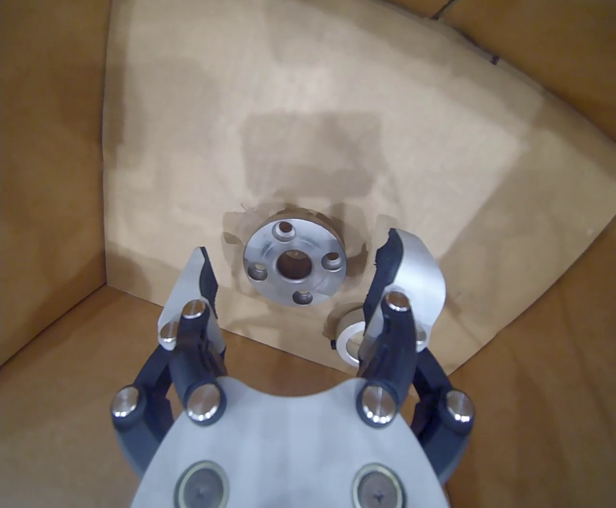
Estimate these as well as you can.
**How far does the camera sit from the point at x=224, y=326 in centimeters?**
18.4

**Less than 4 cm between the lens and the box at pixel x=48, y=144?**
No.

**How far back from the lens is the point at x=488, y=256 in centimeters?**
12.8

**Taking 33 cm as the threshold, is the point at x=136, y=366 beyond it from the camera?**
No.

